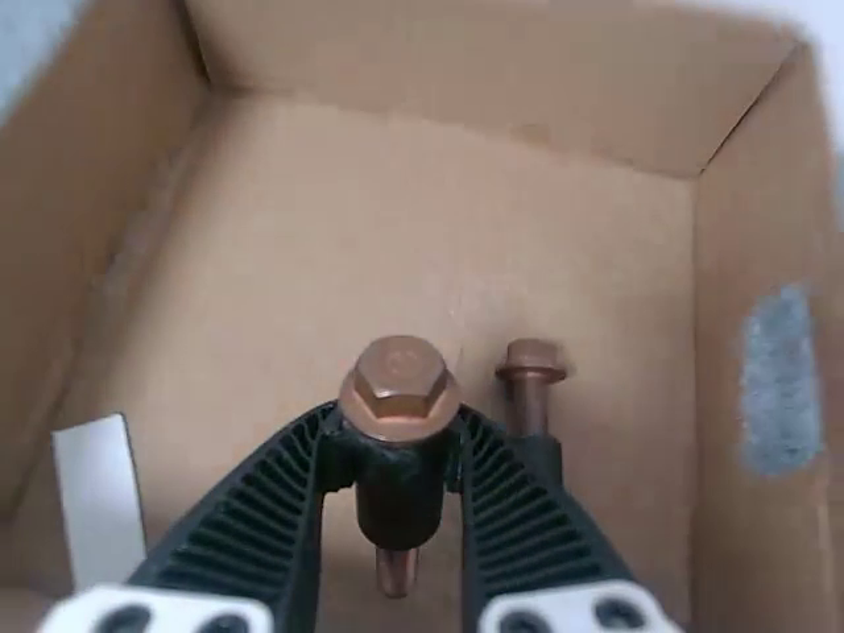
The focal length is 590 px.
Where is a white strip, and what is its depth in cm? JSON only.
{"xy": [94, 501], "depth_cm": 16.1}
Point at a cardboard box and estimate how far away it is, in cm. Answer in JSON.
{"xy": [434, 52], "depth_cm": 19.1}
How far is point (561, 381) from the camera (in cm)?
19.2
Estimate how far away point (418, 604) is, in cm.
16.1
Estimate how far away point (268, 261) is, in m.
0.20
